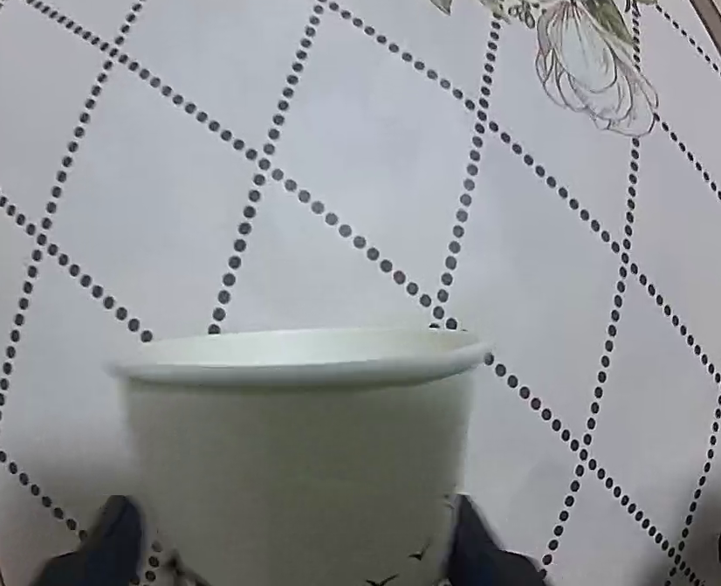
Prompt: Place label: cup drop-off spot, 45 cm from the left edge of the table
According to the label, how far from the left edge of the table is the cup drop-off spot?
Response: 45 cm

Prompt: Estimate the distance from the camera to the white paper cup seen at (305, 538).
Response: About 75 mm

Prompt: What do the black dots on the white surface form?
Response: They form crossing lines that make a diamond-shaped grid.

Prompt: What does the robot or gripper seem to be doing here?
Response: Grasping or placing a cup

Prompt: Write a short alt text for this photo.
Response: A pale cup sits between two dark gripper fingers above a white surface with dotted lines and a flower print.

